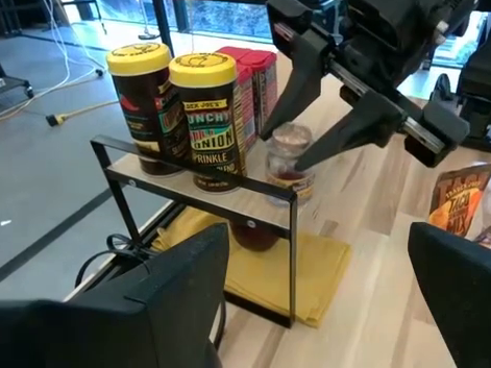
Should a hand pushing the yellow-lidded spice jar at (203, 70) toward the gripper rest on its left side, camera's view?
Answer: Yes
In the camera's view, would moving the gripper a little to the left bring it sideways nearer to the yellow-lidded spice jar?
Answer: Yes
